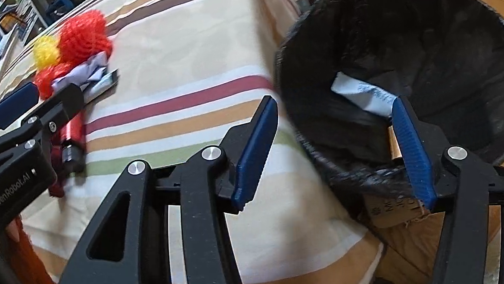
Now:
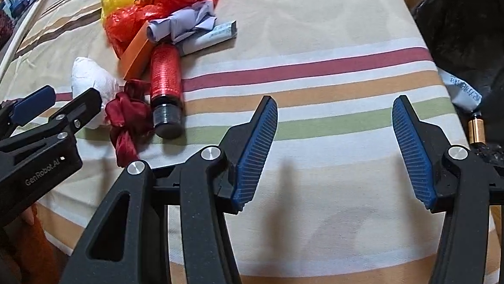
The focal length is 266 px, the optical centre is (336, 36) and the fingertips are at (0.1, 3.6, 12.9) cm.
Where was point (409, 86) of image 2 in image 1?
[230, 119]
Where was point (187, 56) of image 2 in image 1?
[88, 104]
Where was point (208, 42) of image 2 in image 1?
[98, 91]
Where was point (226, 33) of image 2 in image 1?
[108, 82]
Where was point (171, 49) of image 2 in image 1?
[76, 100]
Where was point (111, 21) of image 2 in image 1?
[37, 81]
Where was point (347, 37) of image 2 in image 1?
[190, 74]
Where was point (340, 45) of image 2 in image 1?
[183, 83]
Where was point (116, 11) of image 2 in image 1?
[40, 72]
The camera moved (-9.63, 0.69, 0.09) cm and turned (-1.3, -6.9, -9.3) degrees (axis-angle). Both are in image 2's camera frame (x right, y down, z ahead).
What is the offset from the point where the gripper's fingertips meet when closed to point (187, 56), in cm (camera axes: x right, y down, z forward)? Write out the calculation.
In image 1: (88, 104)
Lens distortion: too large to triangulate
Depth by eye ~ 18.3 cm
Right of the camera ~ -11.5 cm
Down from the camera ~ 1.6 cm
From the fingertips = (right, down, depth) - fingertips = (-11.5, 1.6, 18.3) - (0.1, 3.6, 12.9) = (-11.6, -2.0, 5.4) cm
Is that point where the fingertips would close? no
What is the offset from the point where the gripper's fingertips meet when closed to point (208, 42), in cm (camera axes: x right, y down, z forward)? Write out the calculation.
In image 1: (98, 91)
Lens distortion: too large to triangulate
Depth by eye ~ 18.3 cm
Right of the camera ~ -9.5 cm
Down from the camera ~ 0.4 cm
From the fingertips = (right, down, depth) - fingertips = (-9.5, 0.4, 18.3) - (0.1, 3.6, 12.9) = (-9.6, -3.2, 5.4) cm
Is that point where the fingertips would close? no
